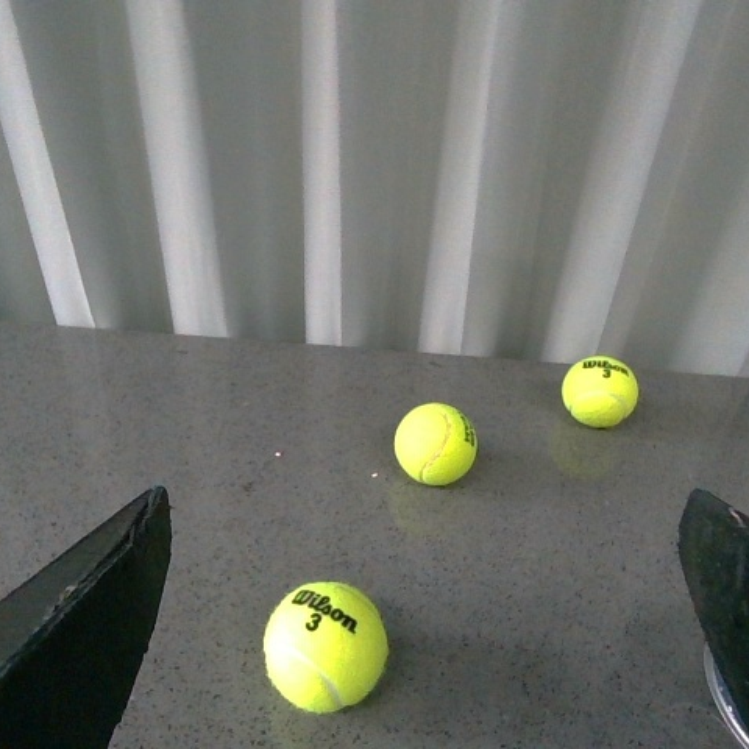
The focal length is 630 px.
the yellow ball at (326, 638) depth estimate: 32.1 centimetres.
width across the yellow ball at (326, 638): 6.6 centimetres.
